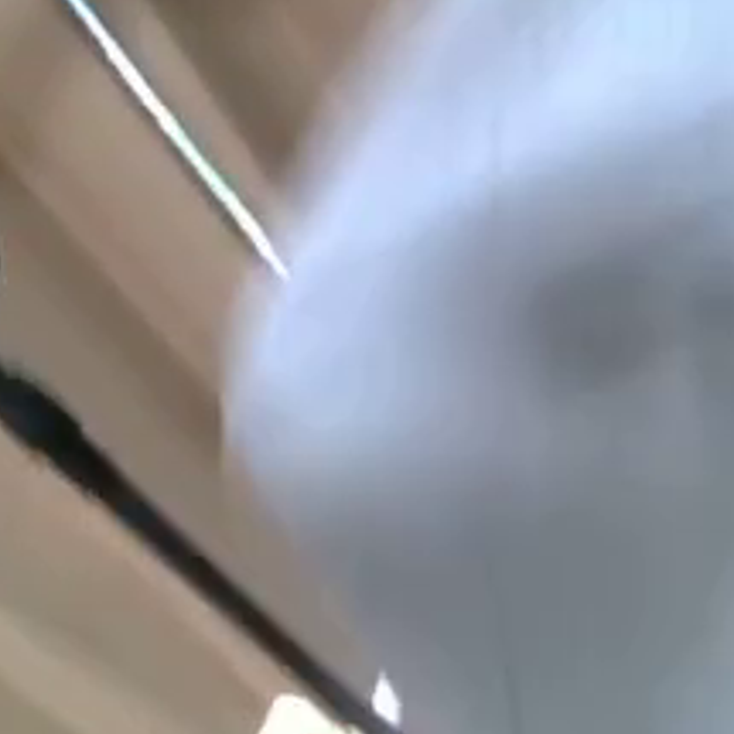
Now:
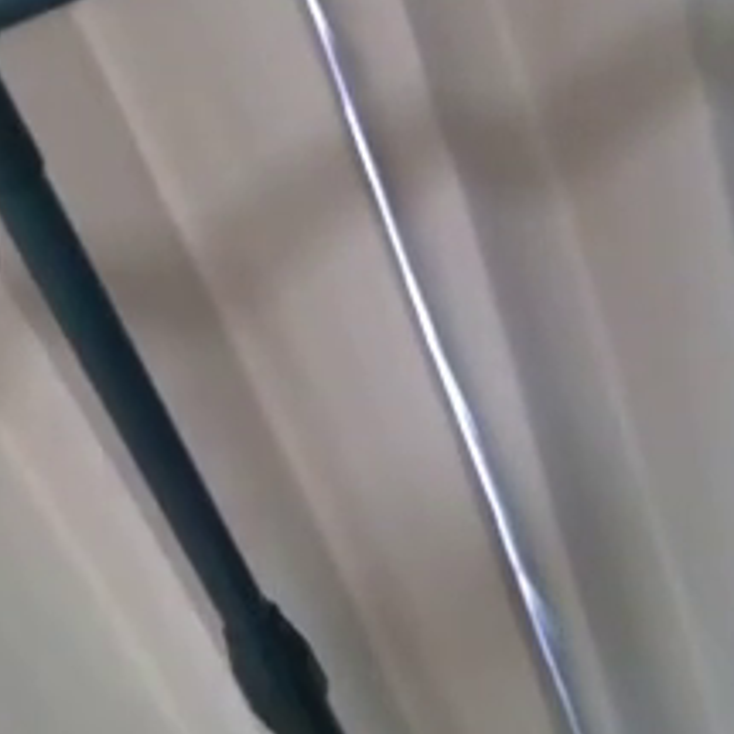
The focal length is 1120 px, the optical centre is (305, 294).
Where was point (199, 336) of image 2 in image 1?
out of view
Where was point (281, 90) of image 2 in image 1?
out of view
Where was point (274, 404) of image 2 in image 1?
[68, 221]
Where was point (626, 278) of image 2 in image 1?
[335, 53]
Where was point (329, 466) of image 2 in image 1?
[133, 263]
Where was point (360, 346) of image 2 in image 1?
[124, 158]
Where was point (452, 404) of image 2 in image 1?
[218, 190]
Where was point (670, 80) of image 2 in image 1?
out of view
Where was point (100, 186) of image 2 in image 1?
out of view
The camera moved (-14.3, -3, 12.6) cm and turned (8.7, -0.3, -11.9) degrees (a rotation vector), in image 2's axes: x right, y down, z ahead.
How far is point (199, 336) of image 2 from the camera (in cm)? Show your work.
Same point in image 1: out of view, so can't triangulate
Depth by eye ≈ 63.3 cm
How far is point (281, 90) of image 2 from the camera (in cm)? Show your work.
Same point in image 1: out of view, so can't triangulate
Depth by eye ≈ 56.7 cm
